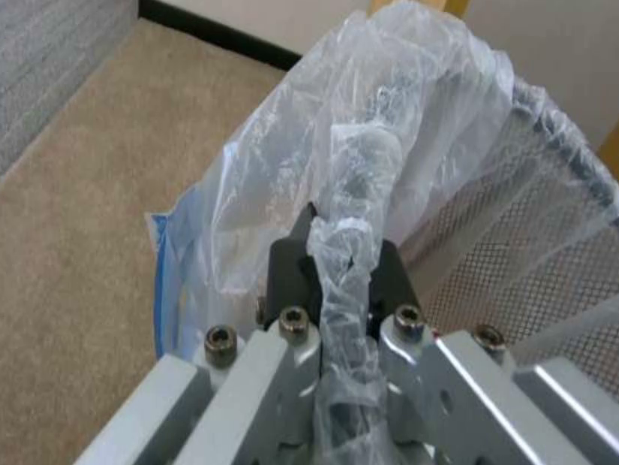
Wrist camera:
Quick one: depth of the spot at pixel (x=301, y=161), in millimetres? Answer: 146 millimetres
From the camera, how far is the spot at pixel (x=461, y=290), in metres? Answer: 0.223 metres
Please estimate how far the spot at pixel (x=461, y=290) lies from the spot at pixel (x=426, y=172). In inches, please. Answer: 3.5 inches
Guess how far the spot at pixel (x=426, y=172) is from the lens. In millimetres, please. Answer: 159 millimetres
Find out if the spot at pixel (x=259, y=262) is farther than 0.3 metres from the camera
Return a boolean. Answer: False
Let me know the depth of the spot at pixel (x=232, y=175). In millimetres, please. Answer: 146 millimetres
